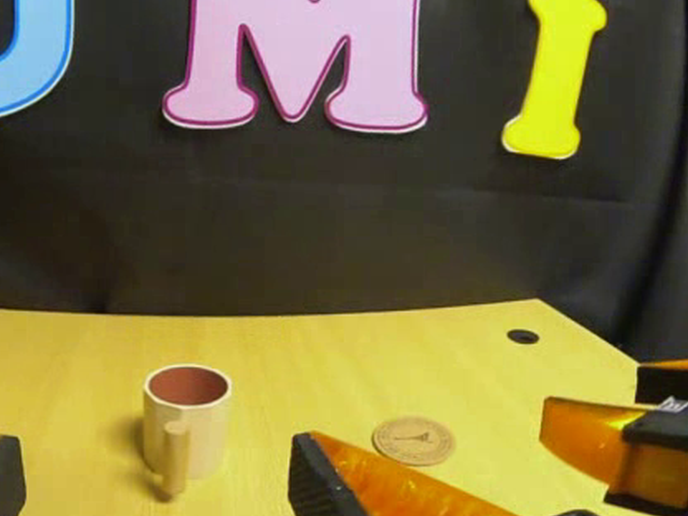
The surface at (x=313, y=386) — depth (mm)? I'd say 630mm.
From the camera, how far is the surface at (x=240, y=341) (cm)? Around 71.4cm.
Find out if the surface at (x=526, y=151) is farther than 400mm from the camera Yes
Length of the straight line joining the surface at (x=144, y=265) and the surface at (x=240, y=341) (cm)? I get 18.0cm.
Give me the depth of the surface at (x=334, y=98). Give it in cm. Close to 65.0cm.
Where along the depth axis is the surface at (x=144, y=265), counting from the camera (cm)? I'd say 69.3cm.
